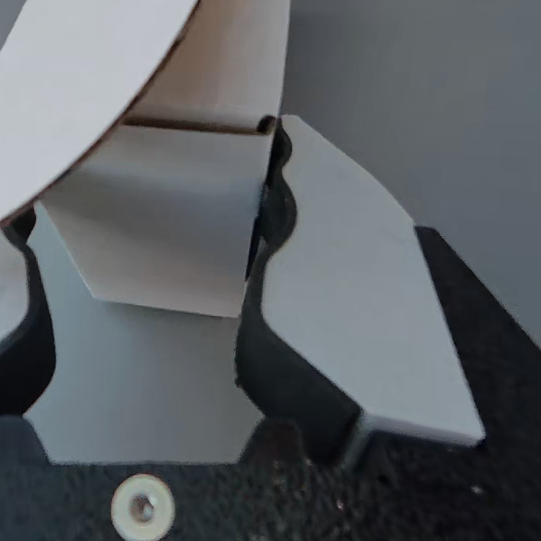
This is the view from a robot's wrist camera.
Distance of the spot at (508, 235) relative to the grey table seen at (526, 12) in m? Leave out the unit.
0.109
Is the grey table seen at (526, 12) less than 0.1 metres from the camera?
no
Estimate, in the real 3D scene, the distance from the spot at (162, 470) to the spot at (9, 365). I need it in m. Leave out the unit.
0.026
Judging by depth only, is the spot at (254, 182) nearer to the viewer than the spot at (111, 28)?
no
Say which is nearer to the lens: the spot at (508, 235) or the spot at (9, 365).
spot at (9, 365)
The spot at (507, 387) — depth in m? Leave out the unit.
0.077
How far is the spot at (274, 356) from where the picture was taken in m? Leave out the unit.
0.075
